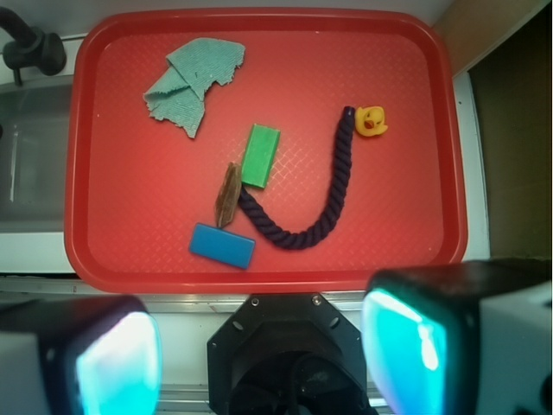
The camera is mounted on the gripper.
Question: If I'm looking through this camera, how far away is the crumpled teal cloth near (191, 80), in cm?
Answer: I'd estimate 29.0 cm.

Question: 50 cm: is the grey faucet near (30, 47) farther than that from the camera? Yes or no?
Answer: No

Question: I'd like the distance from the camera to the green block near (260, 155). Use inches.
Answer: Around 11.4 in.

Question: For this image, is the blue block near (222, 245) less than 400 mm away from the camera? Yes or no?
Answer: Yes

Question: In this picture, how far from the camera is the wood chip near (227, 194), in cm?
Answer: It's 28.4 cm away.

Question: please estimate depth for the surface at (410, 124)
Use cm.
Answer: 30.4 cm, roughly.

